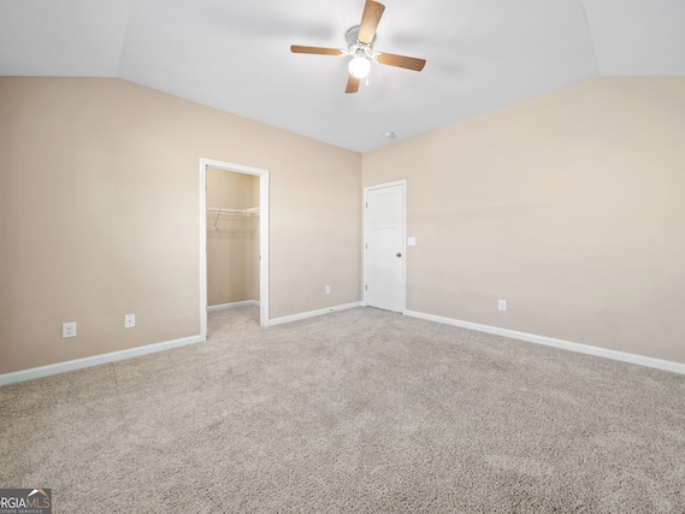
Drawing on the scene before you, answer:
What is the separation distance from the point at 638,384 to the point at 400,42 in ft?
10.6

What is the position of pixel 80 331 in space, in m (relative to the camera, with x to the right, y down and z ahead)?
(-2.27, 0.65, 2.67)

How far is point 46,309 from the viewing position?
2539 millimetres

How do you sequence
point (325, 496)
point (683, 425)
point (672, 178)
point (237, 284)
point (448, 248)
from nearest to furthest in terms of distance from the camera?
point (325, 496) → point (683, 425) → point (672, 178) → point (448, 248) → point (237, 284)

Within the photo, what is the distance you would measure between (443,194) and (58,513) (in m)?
4.09

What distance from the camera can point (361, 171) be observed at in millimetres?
4952

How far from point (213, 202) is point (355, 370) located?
13.0 feet

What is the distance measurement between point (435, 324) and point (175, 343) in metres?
3.08

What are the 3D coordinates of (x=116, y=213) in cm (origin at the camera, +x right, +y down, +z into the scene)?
(-207, -40, 280)

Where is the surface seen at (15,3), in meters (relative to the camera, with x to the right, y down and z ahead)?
(-1.91, -1.49, 1.82)

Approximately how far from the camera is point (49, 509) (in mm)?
1245

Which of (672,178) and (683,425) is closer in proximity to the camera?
(683,425)

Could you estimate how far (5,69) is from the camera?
2.32m

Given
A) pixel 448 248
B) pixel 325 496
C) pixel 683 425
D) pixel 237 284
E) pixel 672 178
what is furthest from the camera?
pixel 237 284

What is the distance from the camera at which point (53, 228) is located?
2.55m

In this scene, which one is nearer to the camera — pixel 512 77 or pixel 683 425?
pixel 683 425

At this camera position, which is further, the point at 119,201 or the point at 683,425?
the point at 119,201

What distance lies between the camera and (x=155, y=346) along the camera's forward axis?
302 cm

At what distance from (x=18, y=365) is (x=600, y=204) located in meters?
5.19

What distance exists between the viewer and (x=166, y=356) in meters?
2.89

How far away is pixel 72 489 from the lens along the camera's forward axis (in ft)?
4.38

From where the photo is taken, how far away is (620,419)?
168cm

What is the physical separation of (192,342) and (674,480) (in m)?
3.73
